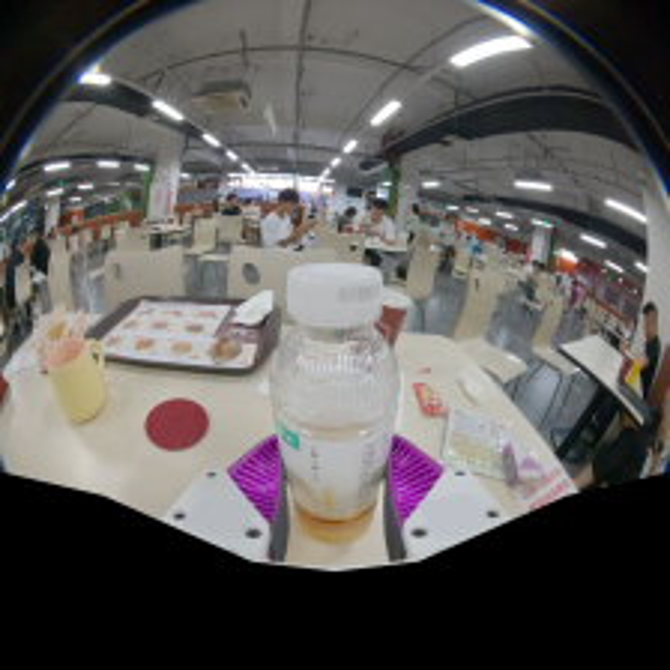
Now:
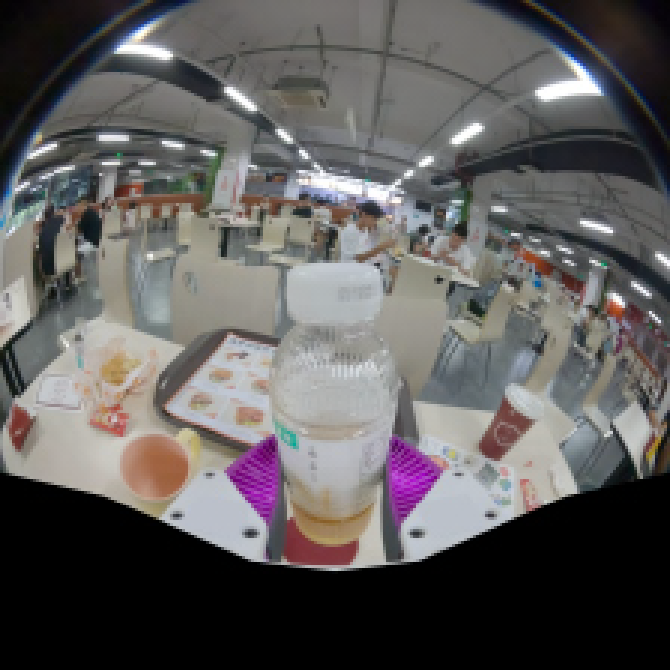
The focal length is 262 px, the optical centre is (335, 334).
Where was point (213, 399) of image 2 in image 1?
[122, 339]
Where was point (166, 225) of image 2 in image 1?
[106, 246]
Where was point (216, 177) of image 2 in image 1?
[150, 191]
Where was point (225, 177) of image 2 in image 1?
[158, 190]
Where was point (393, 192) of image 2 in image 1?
[323, 182]
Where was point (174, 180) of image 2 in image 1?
[112, 201]
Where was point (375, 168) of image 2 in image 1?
[303, 161]
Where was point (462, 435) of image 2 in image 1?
hidden
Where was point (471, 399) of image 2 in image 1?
hidden
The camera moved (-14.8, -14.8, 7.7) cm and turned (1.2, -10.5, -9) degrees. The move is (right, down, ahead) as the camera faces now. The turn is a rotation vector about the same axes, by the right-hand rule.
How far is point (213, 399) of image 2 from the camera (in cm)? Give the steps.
Same point in image 1: (122, 339)
Lens distortion: too large to triangulate
Depth ≈ 38.6 cm
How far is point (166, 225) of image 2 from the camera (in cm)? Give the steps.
Same point in image 1: (106, 246)
Lens distortion: too large to triangulate
Depth ≈ 556.2 cm
